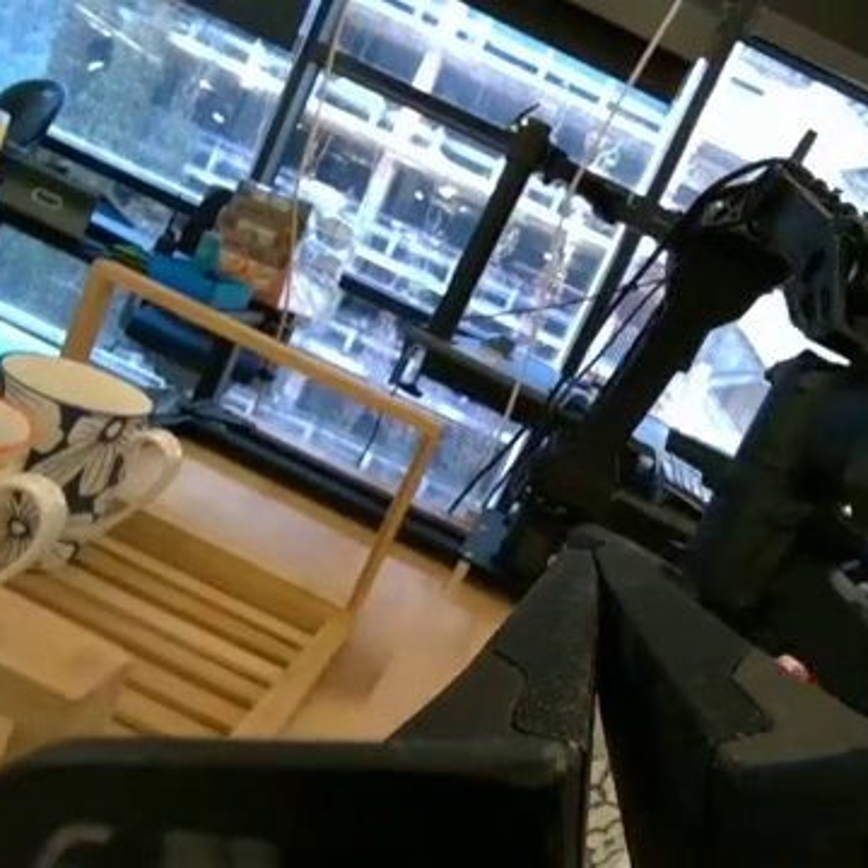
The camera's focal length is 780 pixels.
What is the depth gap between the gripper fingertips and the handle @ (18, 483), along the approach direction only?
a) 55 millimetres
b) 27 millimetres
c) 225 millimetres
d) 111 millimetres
c
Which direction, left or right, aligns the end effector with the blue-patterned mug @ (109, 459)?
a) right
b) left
b
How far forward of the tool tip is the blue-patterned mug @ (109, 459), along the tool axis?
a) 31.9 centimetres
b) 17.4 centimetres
a
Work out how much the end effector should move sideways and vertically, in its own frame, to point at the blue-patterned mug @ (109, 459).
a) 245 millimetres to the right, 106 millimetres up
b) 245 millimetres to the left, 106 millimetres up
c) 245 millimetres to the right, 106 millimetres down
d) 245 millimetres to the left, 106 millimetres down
d
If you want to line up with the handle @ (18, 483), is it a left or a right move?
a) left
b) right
a
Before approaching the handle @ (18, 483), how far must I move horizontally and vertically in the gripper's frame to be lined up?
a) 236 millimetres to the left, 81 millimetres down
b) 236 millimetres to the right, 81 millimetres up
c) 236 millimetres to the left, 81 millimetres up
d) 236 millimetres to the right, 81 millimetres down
a
